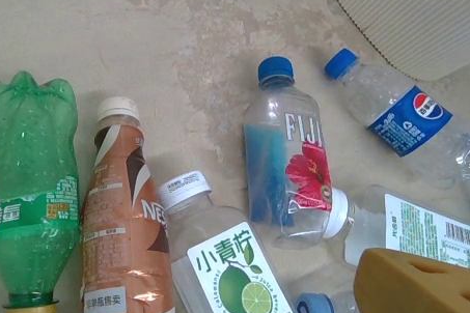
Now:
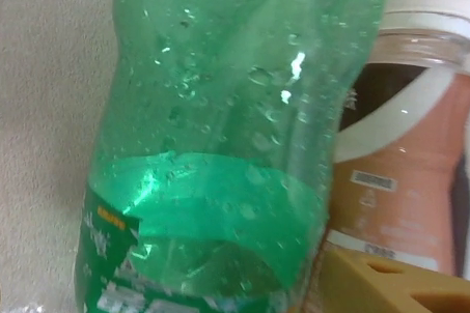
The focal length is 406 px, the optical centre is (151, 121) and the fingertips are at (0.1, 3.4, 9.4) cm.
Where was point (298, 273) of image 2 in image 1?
[57, 186]
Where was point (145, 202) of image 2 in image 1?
out of view
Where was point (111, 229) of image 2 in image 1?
out of view
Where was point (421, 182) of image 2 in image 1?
[115, 162]
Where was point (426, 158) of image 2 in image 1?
[117, 154]
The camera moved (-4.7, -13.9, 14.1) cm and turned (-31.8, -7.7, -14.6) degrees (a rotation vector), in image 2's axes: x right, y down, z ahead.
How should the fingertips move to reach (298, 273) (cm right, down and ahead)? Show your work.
Same point in image 1: (57, 186)
Lens distortion: small
Without the rotation = (57, 186) rotated by (31.8, 7.7, 14.6) degrees = (125, -67)
Shift in y = -67 − 273 = -340 px
Pixels from centre = -67 − 121 = -188 px
Depth = (focal length × move down − pixels from centre × move ahead) ÷ shift = (406 × (-13.9) − (-188) × 14.1) ÷ (-340) = (-5643.4 − (-2650.8)) ÷ (-340) = -2992.6 ÷ (-340) = 8.8 cm
Right of the camera = (x − centre x) × depth ÷ focal length = (298 − 151) × 8.8 ÷ 406 = 3.2 cm
Down from the camera = (y − centre y) × depth ÷ focal length = (273 − 121) × 8.8 ÷ 406 = 3.3 cm
From the fingertips = (right, down, depth) − fingertips = (3.2, 3.3, 8.8) − (0.1, 3.4, 9.4) = (3.1, -0.1, -0.6) cm
If I closed now, would that point be between the fingertips? maybe
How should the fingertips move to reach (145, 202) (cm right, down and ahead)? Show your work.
Same point in image 1: out of view, so can't triangulate
Depth ≈ 8.5 cm
Right of the camera = (x − centre x) × depth ÷ focal length = (145 − 151) × 8.5 ÷ 406 = -0.1 cm
Down from the camera = (y − centre y) × depth ÷ focal length = (202 − 121) × 8.5 ÷ 406 = 1.7 cm
From the fingertips = (right, down, depth) − fingertips = (-0.1, 1.7, 8.5) − (0.1, 3.4, 9.4) = (-0.2, -1.7, -0.9) cm
If I closed now, would that point be between the fingertips? no
